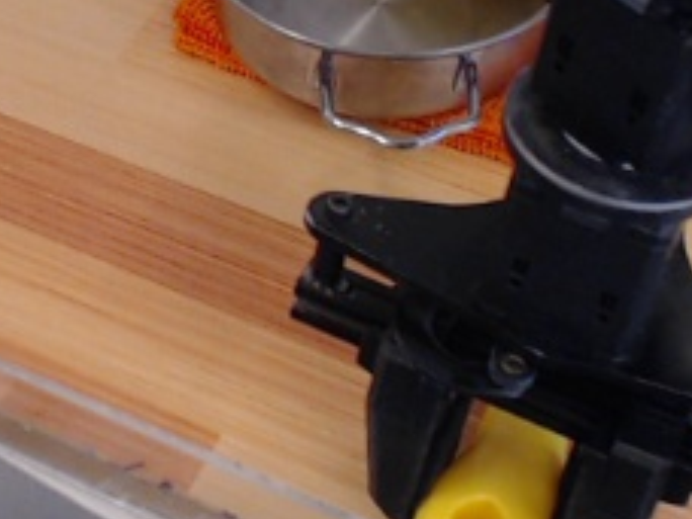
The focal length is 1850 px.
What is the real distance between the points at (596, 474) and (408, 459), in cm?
3.9
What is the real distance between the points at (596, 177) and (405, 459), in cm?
9.0
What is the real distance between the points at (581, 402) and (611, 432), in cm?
0.8
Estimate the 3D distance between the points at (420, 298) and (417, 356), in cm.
1.2
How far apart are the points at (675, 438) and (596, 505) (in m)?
0.02
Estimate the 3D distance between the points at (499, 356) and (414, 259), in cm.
2.7
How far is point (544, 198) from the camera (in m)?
0.32
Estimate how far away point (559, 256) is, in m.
0.32
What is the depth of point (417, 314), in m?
0.35
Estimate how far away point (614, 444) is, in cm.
34.1
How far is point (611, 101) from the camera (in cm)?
29.8
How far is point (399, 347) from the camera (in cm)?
35.1
